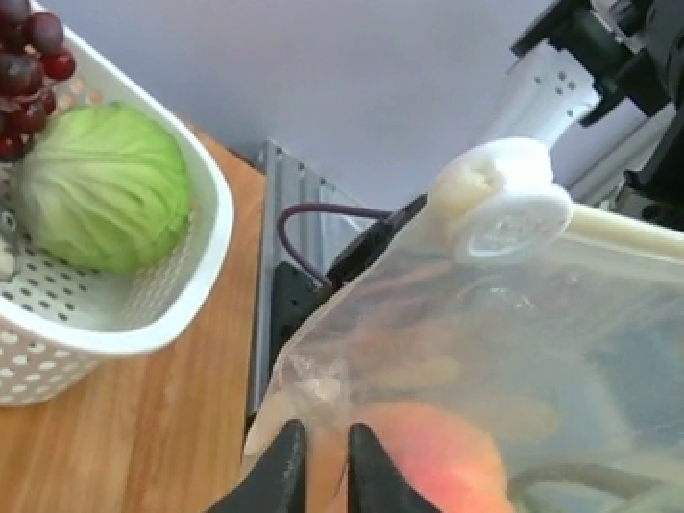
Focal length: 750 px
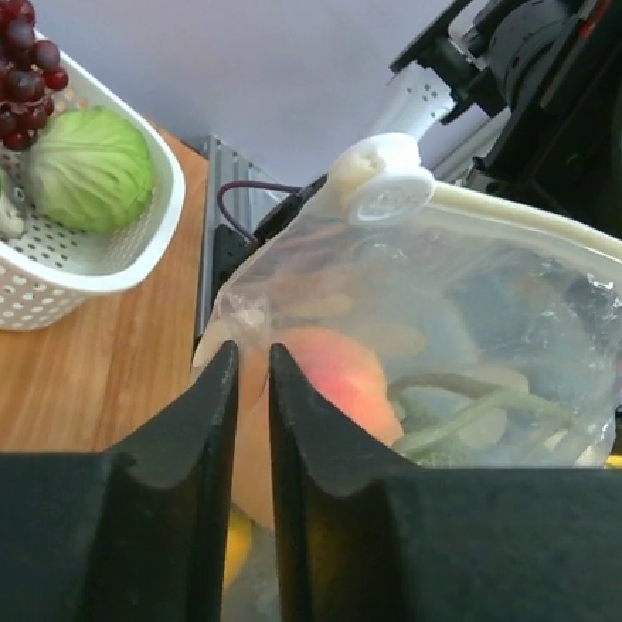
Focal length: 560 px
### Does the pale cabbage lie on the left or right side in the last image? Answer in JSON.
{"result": "left"}

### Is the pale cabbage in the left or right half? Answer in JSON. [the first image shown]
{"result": "left"}

